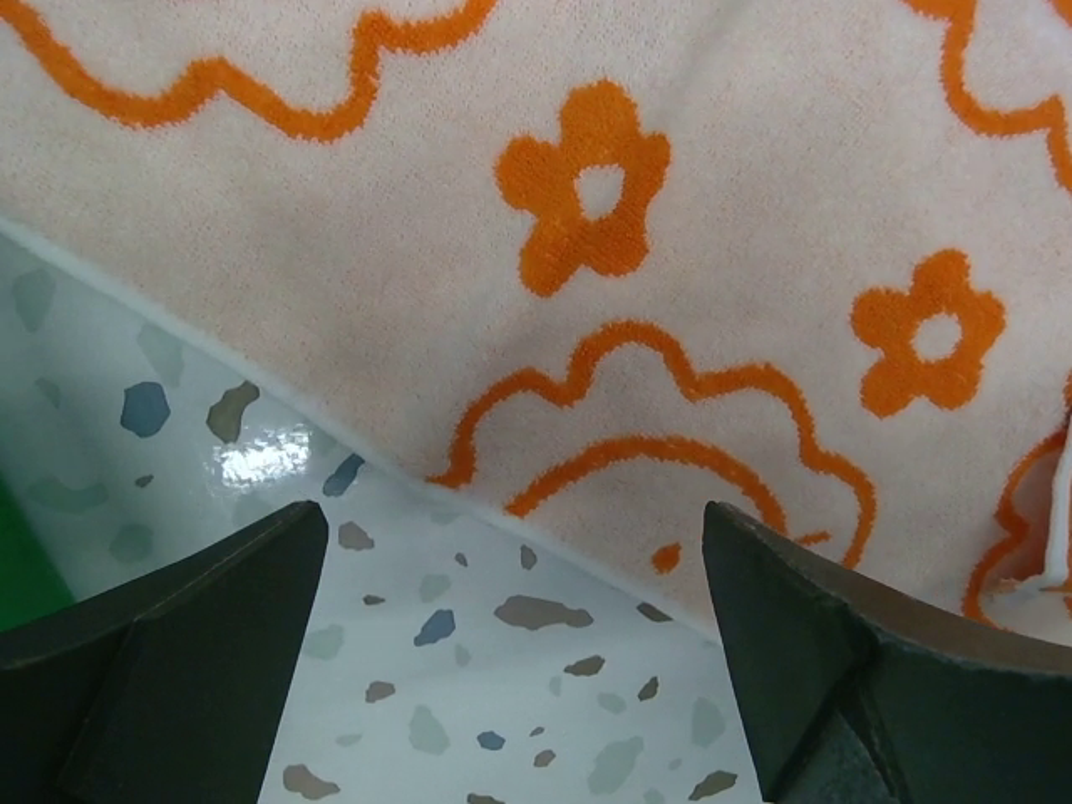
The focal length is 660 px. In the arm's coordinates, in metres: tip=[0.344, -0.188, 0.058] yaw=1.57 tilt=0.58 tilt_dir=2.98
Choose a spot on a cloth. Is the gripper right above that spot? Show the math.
Cloth: at (623, 263)
Where the gripper would land: (501, 454)
Gap right in the image ≈ 0.034 m
Gap up in the image ≈ 0.053 m
Image right, in the arm's axes = (cos(yaw), sin(yaw)) = (cos(1.57), sin(1.57)) = (0.001, 1.000)
Image up, in the arm's axes = (-sin(yaw), cos(yaw)) = (-1.000, 0.001)
Move = gap right × image right + gap up × image up = 0.034 × (0.001, 1.000) + 0.053 × (-1.000, 0.001) = (-0.053, 0.034) m
Goal = tip + move = (0.344, -0.188) + (-0.053, 0.034) = (0.291, -0.154) m
Distance to move = √((-0.053)² + 0.034²) = 0.063 m
Lined up (within 0.02 m)? 0.063 ≥ 0.02, so no
